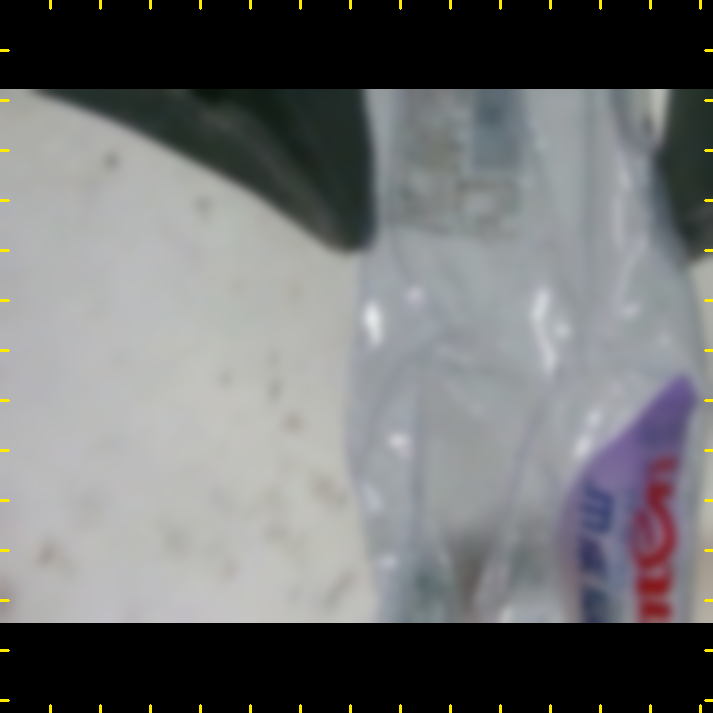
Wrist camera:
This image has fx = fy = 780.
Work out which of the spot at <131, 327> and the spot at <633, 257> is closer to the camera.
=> the spot at <633, 257>
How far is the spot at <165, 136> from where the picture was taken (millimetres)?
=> 93 millimetres
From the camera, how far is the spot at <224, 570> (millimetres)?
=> 373 millimetres
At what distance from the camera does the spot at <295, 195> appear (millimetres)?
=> 110 millimetres
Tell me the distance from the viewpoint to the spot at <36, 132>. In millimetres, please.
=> 310 millimetres
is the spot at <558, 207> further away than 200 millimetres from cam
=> no
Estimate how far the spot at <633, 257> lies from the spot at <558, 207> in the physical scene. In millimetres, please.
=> 14 millimetres
